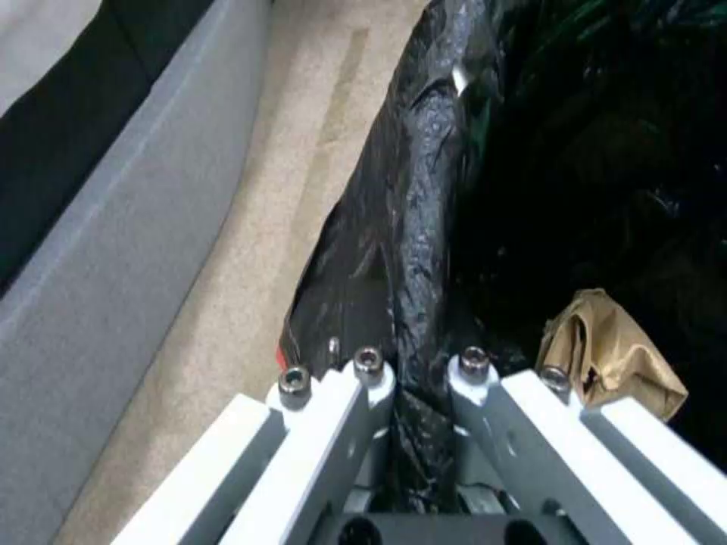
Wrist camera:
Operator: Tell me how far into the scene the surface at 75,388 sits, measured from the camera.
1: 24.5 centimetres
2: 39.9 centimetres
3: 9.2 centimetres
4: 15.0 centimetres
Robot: 2: 39.9 centimetres
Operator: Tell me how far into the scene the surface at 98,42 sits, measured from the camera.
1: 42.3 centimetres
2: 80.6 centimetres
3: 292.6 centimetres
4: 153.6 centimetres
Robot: 1: 42.3 centimetres
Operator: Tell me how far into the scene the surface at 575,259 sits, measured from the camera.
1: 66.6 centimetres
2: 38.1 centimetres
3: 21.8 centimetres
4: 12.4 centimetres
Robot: 3: 21.8 centimetres
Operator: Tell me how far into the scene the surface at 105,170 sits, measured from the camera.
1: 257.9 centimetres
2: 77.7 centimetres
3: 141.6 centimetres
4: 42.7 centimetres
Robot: 4: 42.7 centimetres
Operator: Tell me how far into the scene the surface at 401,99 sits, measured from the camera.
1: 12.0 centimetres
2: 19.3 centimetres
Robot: 1: 12.0 centimetres
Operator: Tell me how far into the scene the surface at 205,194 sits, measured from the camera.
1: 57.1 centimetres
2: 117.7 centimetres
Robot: 1: 57.1 centimetres
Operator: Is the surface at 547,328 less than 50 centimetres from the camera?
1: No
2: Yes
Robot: 2: Yes
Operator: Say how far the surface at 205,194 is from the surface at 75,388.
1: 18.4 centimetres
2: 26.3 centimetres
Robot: 2: 26.3 centimetres
